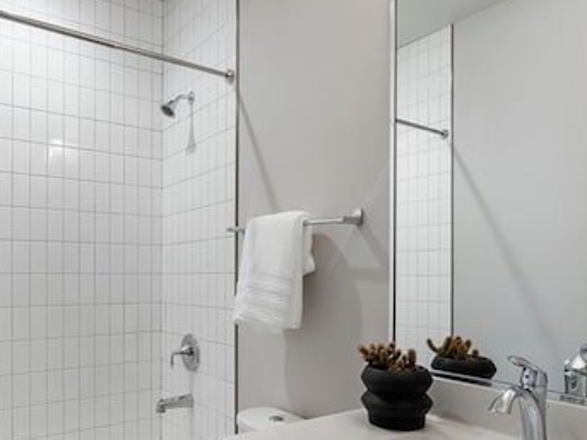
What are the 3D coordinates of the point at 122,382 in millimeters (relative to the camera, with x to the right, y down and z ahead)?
(-860, 815, 2315)

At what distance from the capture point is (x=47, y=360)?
2104 millimetres

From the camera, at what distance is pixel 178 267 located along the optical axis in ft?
7.80

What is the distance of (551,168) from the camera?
1106 mm

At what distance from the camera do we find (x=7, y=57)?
2156 mm

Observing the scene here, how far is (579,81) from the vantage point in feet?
3.56

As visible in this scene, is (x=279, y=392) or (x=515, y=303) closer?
(x=515, y=303)

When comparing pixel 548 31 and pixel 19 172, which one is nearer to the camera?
pixel 548 31

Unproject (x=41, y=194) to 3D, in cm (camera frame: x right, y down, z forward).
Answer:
(-115, -11, 217)

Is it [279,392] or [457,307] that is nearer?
[457,307]

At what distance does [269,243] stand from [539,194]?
30.7 inches

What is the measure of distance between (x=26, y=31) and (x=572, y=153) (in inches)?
87.3

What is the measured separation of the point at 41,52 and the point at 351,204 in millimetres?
1673

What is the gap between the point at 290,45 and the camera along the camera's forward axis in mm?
1820

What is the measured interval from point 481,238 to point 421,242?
0.16 metres

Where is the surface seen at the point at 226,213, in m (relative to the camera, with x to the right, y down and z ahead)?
(-0.29, -0.02, 2.08)

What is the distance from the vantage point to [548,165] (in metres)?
1.11

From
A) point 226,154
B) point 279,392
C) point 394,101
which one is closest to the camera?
point 394,101

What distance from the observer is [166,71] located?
2.60 metres

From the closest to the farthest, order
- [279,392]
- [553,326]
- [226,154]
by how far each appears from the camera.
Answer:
[553,326] → [279,392] → [226,154]

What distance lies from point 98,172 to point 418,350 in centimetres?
176

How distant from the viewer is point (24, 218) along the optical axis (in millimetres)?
2118

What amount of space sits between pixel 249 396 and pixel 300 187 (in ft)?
2.76
